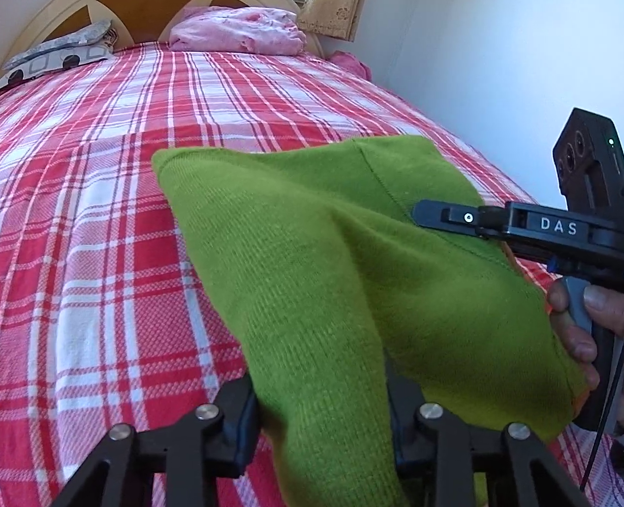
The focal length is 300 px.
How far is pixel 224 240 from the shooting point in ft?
0.390

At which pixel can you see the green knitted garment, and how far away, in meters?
[327, 276], 0.103 meters

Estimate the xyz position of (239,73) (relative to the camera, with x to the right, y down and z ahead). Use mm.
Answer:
(-176, -443, 627)

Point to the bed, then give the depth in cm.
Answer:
[81,216], 20.6 cm

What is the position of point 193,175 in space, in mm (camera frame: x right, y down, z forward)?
(-65, -44, 154)

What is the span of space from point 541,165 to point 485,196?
3.589 ft

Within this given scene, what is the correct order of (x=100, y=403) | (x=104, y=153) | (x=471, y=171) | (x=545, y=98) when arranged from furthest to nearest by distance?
1. (x=545, y=98)
2. (x=471, y=171)
3. (x=104, y=153)
4. (x=100, y=403)

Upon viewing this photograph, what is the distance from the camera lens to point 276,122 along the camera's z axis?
0.393 metres

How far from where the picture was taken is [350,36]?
140.8cm

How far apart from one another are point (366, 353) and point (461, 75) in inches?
72.61

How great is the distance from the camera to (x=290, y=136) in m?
0.376

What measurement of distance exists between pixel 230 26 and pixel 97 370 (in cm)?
127.6

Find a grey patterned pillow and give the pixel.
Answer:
(57, 55)

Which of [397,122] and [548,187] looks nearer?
[397,122]

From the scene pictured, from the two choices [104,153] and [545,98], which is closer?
[104,153]

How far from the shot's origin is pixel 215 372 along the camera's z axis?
0.143 meters

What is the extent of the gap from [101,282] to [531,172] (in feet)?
5.158

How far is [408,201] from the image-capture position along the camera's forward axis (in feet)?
0.622

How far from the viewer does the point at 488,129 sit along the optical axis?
50.91 inches

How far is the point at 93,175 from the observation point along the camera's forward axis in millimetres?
245
